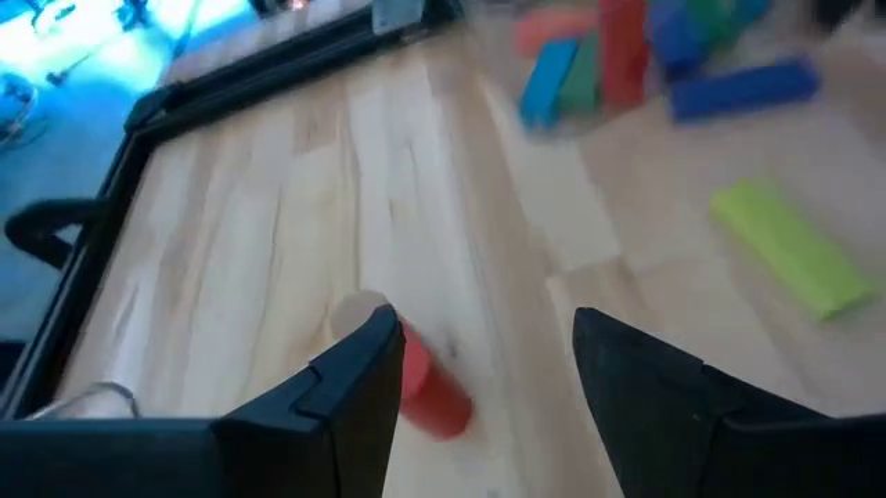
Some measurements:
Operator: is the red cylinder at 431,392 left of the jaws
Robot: Yes
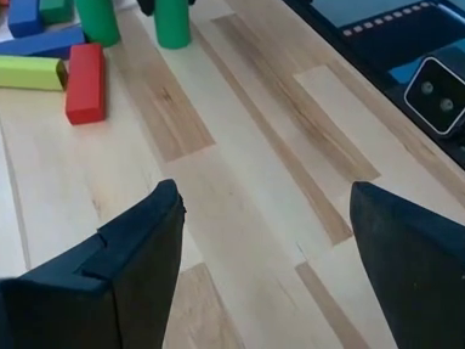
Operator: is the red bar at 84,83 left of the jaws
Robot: Yes
